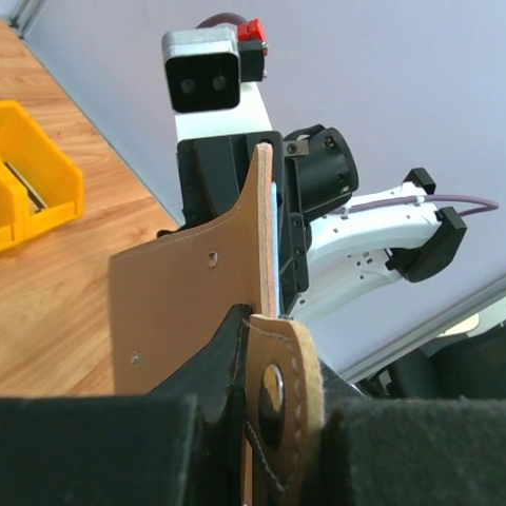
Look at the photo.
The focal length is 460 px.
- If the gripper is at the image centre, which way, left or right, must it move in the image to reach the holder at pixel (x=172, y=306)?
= left
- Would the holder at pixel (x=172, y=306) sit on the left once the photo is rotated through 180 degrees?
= no
